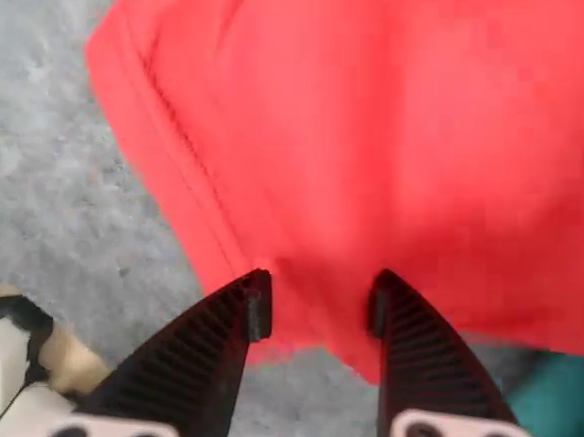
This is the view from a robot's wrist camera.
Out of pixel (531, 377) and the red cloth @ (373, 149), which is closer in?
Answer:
the red cloth @ (373, 149)
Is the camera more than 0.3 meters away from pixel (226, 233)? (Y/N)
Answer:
N
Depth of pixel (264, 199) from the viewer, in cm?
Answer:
around 12.2 centimeters
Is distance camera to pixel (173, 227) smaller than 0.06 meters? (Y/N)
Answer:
N
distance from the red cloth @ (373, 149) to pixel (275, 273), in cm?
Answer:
around 4.6 centimeters
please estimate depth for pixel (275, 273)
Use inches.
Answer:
around 5.2 inches
